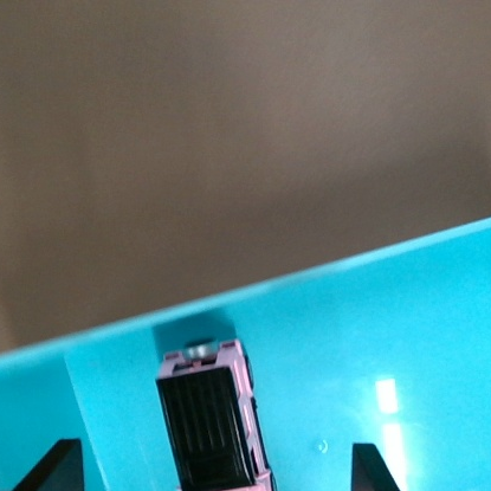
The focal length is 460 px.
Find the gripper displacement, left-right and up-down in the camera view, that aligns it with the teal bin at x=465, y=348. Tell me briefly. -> That's 14.9 centimeters right and 0.5 centimeters up.
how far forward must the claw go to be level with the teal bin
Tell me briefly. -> The teal bin is 12.9 centimeters ahead.
